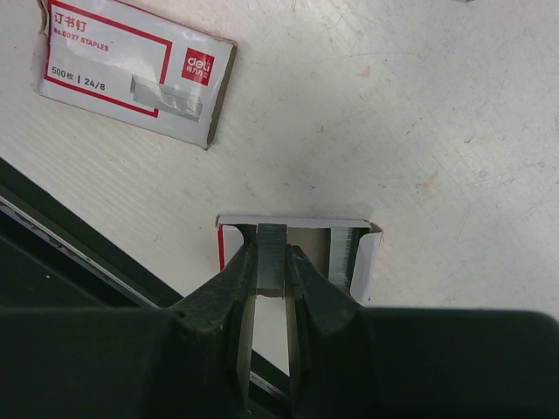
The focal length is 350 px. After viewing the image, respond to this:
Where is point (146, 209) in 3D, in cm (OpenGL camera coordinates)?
(-5.9, -0.1, -15.5)

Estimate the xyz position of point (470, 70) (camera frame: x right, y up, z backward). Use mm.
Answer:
(72, 51, -127)

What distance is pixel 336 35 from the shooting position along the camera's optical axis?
0.123m

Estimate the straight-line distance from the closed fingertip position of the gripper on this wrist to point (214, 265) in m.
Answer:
0.034

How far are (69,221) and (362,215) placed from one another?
0.136 metres

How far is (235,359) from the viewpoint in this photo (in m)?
0.063

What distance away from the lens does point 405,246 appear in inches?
6.28

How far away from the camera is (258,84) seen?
0.131 metres

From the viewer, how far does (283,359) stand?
193 mm

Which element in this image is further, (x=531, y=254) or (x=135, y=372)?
(x=531, y=254)

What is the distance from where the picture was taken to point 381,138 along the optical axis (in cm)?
13.8

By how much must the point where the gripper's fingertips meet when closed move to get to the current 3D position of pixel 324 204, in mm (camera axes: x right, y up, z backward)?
(23, 20, -2)

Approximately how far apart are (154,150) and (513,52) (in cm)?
14.2

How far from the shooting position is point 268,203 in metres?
0.152

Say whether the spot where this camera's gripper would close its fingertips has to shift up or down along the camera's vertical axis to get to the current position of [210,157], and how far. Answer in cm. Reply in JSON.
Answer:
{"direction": "up", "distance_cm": 4.0}

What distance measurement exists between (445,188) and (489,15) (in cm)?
6.5

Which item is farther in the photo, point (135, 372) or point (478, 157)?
point (478, 157)

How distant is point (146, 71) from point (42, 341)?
0.108 metres

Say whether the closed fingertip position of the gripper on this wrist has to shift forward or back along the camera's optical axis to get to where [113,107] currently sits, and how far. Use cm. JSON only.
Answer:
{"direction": "back", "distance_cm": 2.5}

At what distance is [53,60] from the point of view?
11.8 cm

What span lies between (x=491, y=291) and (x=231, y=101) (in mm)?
154

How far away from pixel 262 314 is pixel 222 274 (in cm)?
8.3

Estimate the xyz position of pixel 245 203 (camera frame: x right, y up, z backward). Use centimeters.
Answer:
(-1.4, 0.2, -15.2)

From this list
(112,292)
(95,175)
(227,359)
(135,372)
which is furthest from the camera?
(112,292)

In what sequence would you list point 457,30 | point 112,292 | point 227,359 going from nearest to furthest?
point 227,359
point 457,30
point 112,292

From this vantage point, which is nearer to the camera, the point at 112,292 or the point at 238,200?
the point at 238,200

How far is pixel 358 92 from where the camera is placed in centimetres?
13.1
